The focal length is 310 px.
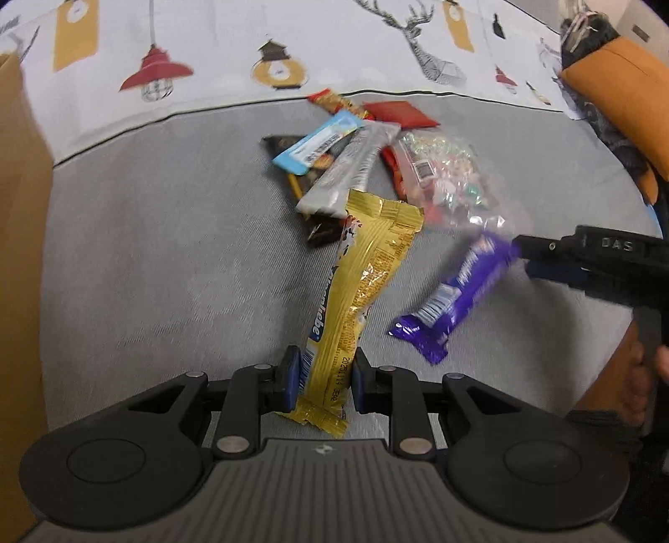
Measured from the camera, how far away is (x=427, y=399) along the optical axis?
9.2 centimetres

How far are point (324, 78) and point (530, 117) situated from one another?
42.0cm

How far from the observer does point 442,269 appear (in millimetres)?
219

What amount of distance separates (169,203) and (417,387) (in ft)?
0.648

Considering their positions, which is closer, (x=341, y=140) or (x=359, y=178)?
(x=359, y=178)

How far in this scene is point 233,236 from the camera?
7.70 inches

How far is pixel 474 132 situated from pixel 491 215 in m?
0.154

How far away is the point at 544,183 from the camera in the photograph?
32.9cm

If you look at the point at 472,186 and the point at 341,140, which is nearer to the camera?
the point at 341,140

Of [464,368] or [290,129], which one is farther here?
[290,129]

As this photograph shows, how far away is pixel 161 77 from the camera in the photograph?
23.6 cm

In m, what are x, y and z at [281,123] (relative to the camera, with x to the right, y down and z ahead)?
(-0.043, -0.147, 0.262)

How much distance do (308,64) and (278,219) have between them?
0.228 meters

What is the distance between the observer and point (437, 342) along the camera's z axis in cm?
18.5

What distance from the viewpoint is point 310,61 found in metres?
0.300

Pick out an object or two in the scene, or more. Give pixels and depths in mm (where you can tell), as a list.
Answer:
- clear candy bag [442,175]
- brown cardboard box [20,250]
- purple snack bar [458,293]: 189 mm
- orange cushion [619,87]
- long yellow snack wrapper [359,287]: 128 mm

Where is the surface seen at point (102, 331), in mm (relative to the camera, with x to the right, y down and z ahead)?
(-134, 30, 148)

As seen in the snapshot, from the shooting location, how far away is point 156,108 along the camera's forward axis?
0.235 meters
